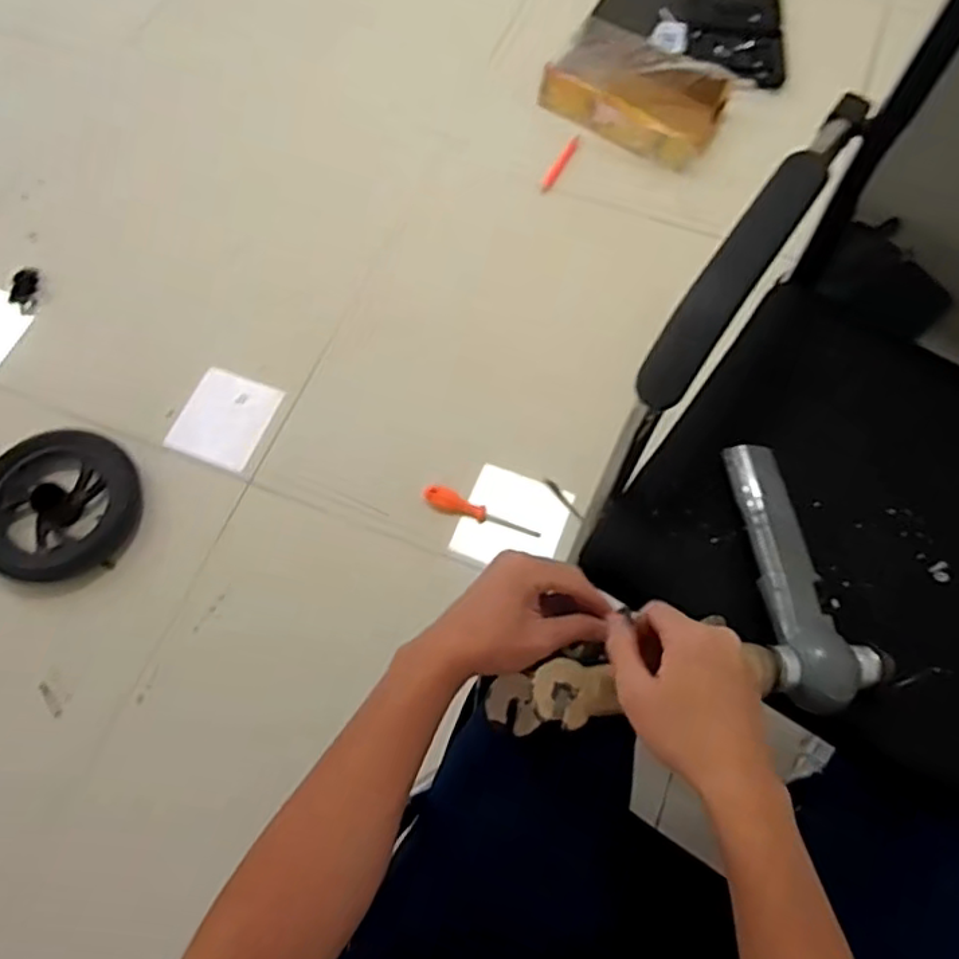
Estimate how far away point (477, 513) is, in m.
1.21
